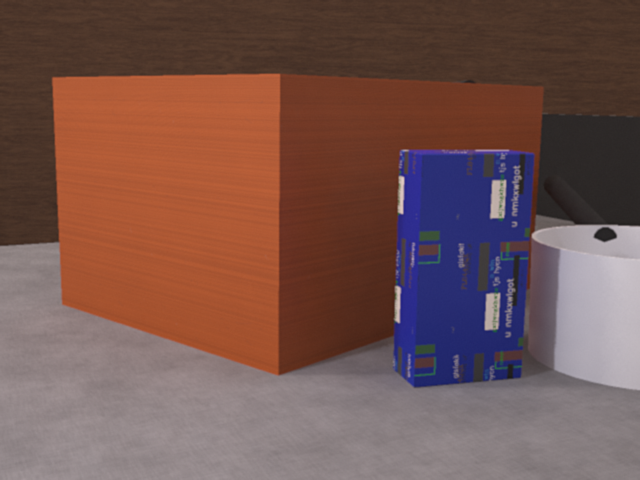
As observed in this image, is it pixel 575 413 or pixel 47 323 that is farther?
pixel 47 323

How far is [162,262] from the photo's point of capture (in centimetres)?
67.5

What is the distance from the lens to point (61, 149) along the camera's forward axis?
0.759 metres

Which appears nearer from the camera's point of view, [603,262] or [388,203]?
[603,262]

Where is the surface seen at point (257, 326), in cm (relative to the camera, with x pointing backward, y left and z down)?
(-60.5, 4.7, 6.5)

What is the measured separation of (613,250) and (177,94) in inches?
16.00

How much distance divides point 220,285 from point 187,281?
0.041 m

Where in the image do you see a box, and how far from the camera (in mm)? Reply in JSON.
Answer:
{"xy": [461, 265], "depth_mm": 568}

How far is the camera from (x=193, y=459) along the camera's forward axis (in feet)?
1.496

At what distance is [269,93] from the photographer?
568 mm

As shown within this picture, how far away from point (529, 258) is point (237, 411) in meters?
0.461

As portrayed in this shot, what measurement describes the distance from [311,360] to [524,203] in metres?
0.200

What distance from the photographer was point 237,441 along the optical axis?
481 millimetres

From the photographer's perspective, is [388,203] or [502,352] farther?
[388,203]

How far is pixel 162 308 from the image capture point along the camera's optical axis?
2.239 feet

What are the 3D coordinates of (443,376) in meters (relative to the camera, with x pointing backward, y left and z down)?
(-0.579, -0.089, 0.099)

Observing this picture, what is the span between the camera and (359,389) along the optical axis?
22.46 inches

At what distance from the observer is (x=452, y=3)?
3780 mm
